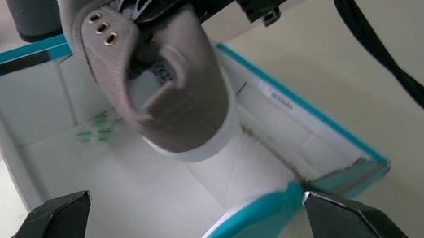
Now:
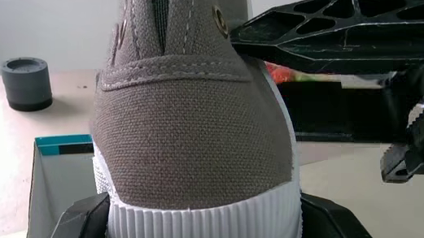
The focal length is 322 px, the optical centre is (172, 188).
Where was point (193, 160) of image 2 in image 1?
moved
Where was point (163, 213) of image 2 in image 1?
moved
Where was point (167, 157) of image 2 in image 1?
moved
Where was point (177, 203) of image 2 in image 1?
moved
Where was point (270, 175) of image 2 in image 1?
moved
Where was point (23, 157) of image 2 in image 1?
out of view
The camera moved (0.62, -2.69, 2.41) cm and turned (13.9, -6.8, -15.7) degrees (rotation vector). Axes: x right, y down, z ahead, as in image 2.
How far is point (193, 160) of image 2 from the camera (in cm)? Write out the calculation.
Same point in image 1: it moved, so can't triangulate
Depth ≈ 6.8 cm
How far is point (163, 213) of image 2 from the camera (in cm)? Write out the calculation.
Same point in image 1: it moved, so can't triangulate
Depth ≈ 7.0 cm
